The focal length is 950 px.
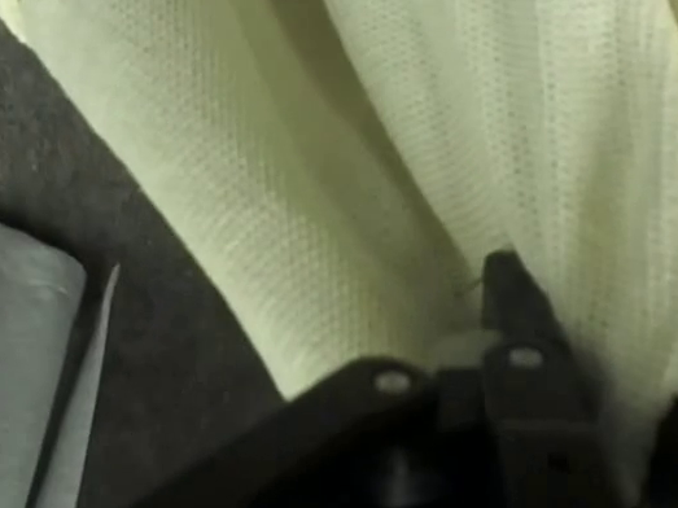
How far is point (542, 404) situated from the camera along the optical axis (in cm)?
11.7

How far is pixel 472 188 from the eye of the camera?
17.8 cm

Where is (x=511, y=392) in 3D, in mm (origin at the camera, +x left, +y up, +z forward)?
(-22, -17, 120)

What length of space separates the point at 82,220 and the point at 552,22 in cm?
177.2

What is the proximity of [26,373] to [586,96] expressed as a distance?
1.577m

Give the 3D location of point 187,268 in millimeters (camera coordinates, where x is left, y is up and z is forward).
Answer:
(306, -28, 1942)

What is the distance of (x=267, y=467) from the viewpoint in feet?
0.347

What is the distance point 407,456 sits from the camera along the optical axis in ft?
0.395

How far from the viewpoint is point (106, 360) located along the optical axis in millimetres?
2139

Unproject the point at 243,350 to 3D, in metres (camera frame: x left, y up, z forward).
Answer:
(0.210, -0.210, 2.115)

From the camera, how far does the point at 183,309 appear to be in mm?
2029

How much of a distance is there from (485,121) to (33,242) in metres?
1.742

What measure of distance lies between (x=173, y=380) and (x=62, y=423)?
597mm

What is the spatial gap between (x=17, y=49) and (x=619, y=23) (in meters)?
1.569

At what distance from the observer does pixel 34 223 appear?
6.106ft

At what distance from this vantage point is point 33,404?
158.7 cm

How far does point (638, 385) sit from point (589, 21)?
7.1 centimetres

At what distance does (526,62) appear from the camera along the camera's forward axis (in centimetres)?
16.9
